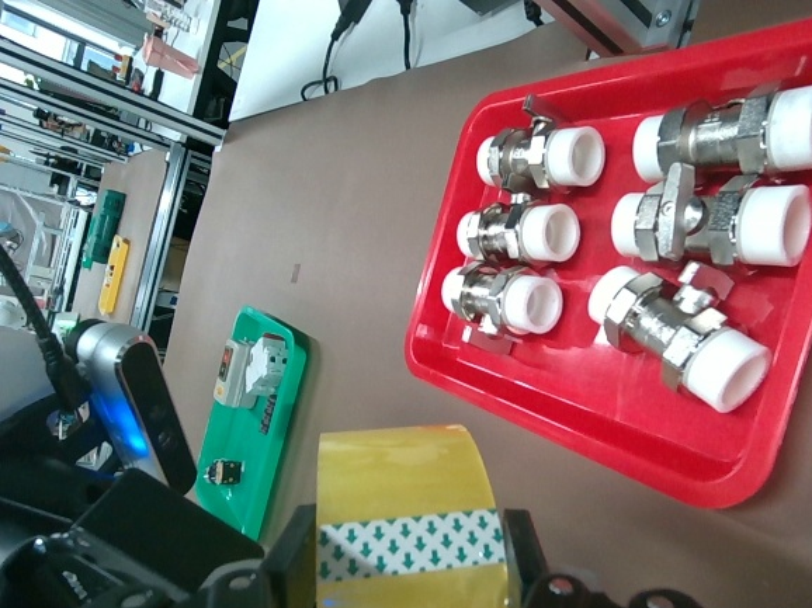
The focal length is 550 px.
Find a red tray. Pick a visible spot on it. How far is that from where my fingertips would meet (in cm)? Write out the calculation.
Where the fingertips would meet: pixel (417, 537), depth ≈ 16.4 cm
Red tray: pixel (600, 400), depth ≈ 37.2 cm
Forward = object depth - fingertip depth = 37.2 - 16.4 = 20.8 cm
Right of the fingertips ≈ 11.2 cm
Down from the fingertips ≈ -1.8 cm
Distance = sqrt(forward^2 + right^2 + down^2) = sqrt(20.8^2 + 11.2^2 + (-1.8)^2) = 23.7 cm
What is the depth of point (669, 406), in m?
0.33
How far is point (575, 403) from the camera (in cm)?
38.8
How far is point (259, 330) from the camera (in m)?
0.86
